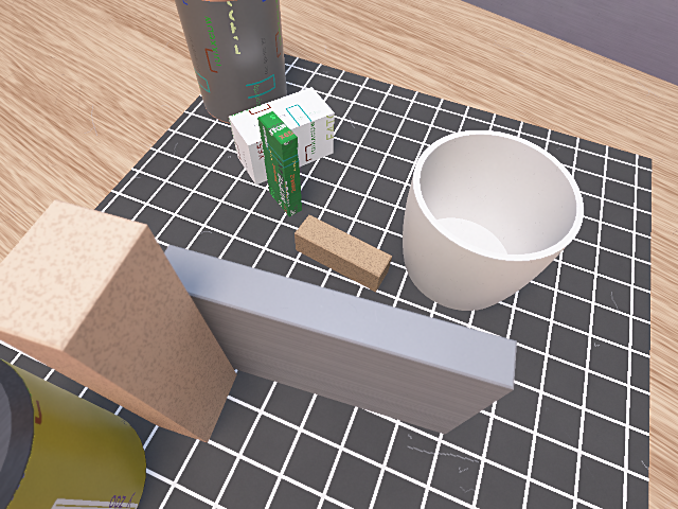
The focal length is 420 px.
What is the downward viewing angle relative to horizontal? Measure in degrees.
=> 58 degrees
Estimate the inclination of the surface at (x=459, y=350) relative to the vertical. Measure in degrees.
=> 90 degrees
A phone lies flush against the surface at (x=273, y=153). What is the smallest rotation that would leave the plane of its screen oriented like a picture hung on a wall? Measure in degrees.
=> 0 degrees
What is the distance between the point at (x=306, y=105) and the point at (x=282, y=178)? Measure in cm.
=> 7.1 centimeters
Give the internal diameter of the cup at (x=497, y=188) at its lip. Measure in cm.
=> 8.6 centimeters
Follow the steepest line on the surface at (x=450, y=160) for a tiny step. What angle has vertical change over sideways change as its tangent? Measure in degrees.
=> 89 degrees
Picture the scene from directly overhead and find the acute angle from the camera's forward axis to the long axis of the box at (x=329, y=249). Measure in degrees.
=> 63 degrees
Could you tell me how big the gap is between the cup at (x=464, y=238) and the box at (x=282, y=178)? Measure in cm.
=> 7.3 centimeters
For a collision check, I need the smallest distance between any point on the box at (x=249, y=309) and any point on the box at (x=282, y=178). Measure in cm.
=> 9.7 centimeters
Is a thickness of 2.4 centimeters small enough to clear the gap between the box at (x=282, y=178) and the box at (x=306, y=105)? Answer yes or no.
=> No
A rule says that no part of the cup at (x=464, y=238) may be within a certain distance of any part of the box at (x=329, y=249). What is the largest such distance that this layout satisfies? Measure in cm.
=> 0.9 centimeters
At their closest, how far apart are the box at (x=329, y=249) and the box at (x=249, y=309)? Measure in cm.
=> 5.6 centimeters
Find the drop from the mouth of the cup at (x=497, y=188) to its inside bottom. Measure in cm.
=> 7.5 centimeters
